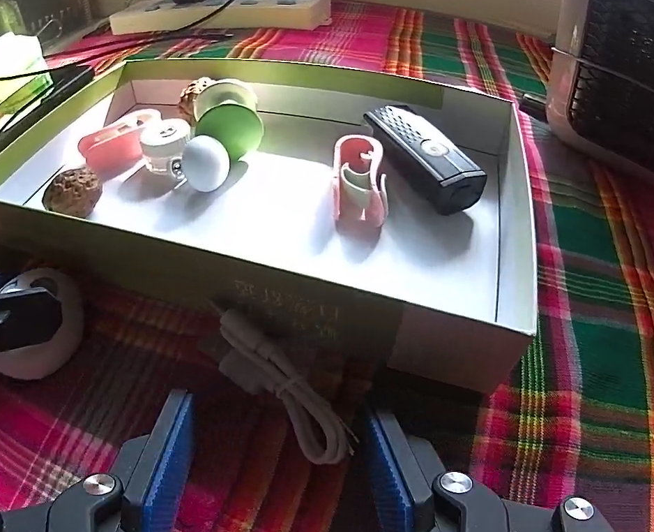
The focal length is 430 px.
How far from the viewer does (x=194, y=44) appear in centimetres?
36.3

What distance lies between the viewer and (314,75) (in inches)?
8.73

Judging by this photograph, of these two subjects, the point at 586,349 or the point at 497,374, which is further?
the point at 586,349

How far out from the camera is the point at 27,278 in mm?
137

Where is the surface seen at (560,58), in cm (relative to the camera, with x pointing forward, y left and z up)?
(21.2, -14.6, 12.7)

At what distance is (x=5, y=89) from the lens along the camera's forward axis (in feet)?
0.932

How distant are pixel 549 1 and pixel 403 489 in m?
0.548

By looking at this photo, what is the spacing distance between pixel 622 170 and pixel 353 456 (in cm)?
24.0

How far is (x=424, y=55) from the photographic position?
1.114ft

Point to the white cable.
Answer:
(283, 383)

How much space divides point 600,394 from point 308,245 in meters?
0.130

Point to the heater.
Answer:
(638, 76)

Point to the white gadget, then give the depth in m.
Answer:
[45,341], 0.122 m

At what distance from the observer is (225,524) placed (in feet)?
0.335

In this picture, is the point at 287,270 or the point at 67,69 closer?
the point at 287,270

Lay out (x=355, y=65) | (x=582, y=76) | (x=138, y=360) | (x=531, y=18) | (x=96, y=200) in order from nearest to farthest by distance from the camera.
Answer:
1. (x=138, y=360)
2. (x=96, y=200)
3. (x=582, y=76)
4. (x=355, y=65)
5. (x=531, y=18)

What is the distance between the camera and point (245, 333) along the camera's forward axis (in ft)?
0.428

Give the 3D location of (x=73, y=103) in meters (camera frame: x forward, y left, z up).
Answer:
(0.208, 0.145, 0.099)

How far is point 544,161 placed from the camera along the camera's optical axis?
229 mm

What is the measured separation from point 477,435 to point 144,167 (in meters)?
0.201
